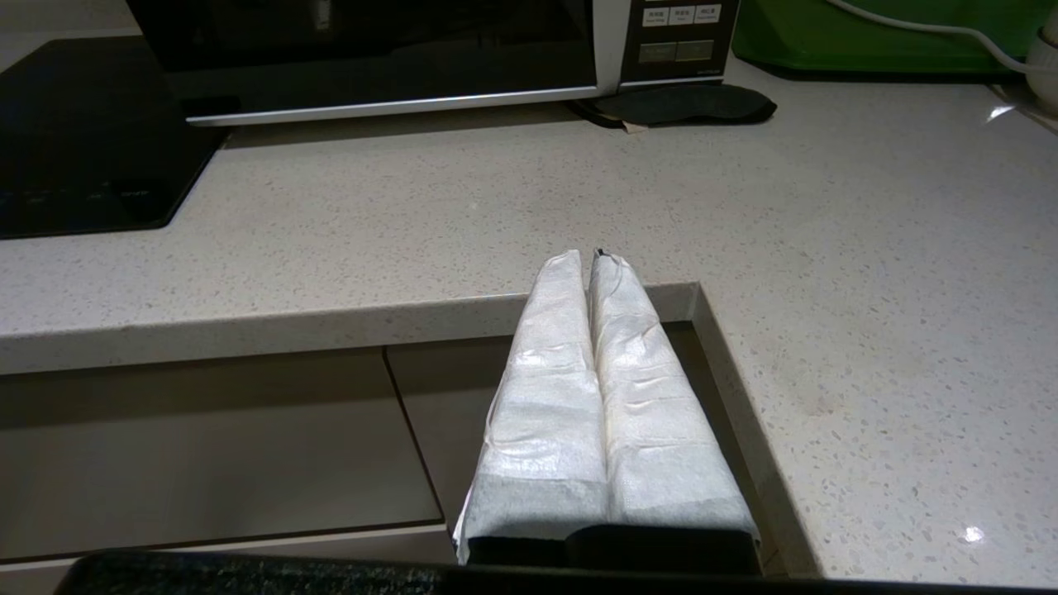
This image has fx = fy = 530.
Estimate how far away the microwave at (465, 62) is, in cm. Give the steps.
True size ≈ 46.4 cm
Edge pixels: (159, 62), (724, 62)
Size in pixels = 724 - 159 = 565 px
Distance from the camera = focal length · true size / size in pixels = 530 · 46.4 / 565 = 43.5 cm
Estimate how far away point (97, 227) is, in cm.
37.8
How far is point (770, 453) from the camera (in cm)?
25.6
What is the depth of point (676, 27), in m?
0.43
